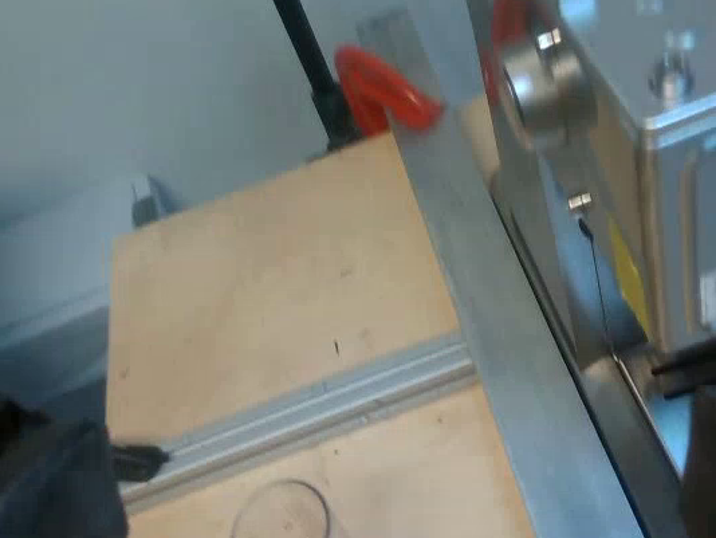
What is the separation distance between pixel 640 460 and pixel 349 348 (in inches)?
9.25

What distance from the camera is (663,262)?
0.235m

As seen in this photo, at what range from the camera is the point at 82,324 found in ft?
3.988

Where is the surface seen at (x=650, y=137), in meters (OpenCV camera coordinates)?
(0.073, -0.033, 0.202)

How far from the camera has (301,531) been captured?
42.2 cm

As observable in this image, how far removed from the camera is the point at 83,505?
109 millimetres

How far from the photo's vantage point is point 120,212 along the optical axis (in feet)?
4.322

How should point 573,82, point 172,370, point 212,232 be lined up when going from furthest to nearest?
point 212,232 → point 172,370 → point 573,82

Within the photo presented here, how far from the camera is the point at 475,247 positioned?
544 millimetres

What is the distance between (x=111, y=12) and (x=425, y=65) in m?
0.599

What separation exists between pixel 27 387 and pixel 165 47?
56.9 cm

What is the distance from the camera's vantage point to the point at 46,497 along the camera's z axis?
0.325 feet

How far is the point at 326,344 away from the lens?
0.602 metres

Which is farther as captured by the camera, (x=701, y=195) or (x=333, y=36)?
(x=333, y=36)

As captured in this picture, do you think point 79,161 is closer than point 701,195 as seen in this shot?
No

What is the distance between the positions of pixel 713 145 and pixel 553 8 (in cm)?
6.6

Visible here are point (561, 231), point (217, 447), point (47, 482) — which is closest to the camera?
point (47, 482)

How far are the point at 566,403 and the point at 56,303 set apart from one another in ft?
3.162

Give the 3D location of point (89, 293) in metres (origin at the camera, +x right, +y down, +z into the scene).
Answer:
(-0.400, 0.036, 1.224)

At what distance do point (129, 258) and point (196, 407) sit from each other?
0.191m

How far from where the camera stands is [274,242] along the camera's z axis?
0.688 meters

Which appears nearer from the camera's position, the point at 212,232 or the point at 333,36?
the point at 212,232

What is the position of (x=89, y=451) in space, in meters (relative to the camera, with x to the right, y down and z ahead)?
(-0.036, 0.025, 0.111)
